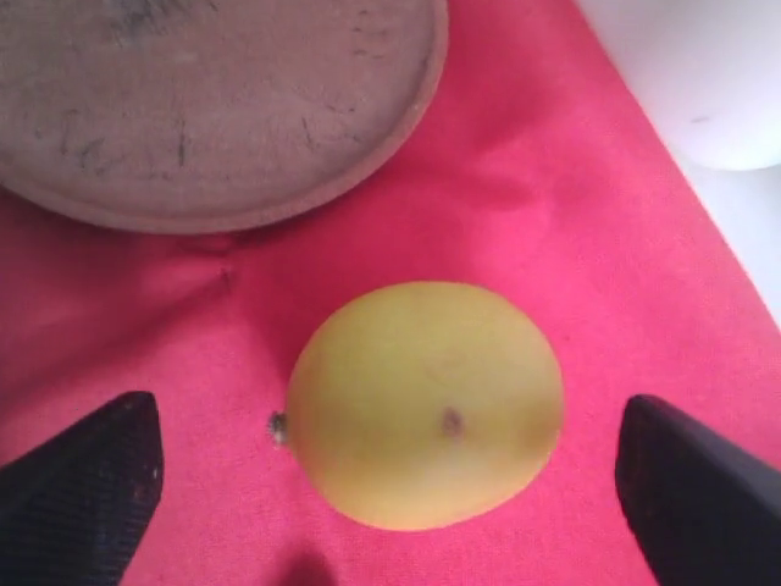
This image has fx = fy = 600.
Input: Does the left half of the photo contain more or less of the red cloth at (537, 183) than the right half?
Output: Less.
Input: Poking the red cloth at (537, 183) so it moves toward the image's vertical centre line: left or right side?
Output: Right.
